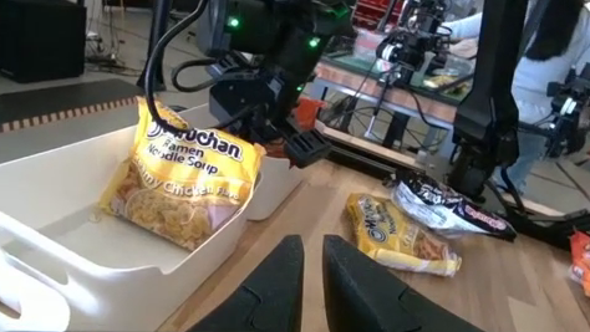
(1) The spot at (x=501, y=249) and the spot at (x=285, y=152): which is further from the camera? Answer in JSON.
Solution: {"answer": "spot at (x=501, y=249)"}
